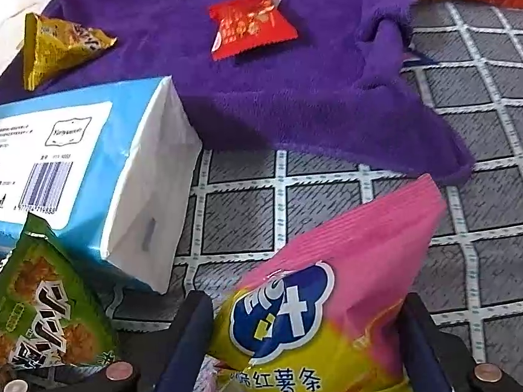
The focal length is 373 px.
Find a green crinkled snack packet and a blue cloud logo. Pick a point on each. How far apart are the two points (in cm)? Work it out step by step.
Green crinkled snack packet: at (36, 306), depth ≈ 10.9 cm
Blue cloud logo: at (302, 304), depth ≈ 9.6 cm
Offset across the image ≈ 10.1 cm
Depth offset = 10.9 - 9.6 = 1.3 cm
Distance = √(offset across the image² + depth offset²) = √(10.1² + 1.3²) = 10.2 cm
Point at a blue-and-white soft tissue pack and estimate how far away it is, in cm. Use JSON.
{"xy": [67, 161], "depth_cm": 13.8}
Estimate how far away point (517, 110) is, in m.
0.190
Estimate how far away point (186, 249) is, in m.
0.179
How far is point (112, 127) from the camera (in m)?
0.143
